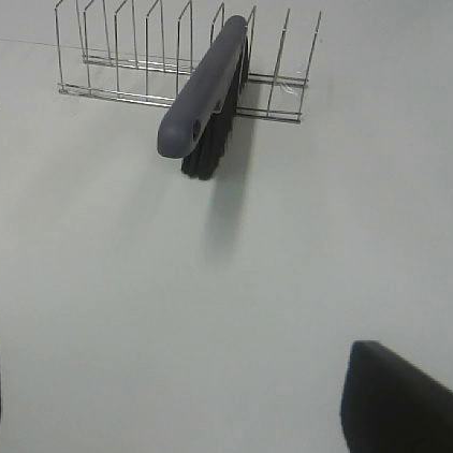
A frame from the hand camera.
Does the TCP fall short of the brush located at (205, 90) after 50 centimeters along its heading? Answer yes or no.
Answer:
no
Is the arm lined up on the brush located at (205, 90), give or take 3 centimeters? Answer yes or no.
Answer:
no
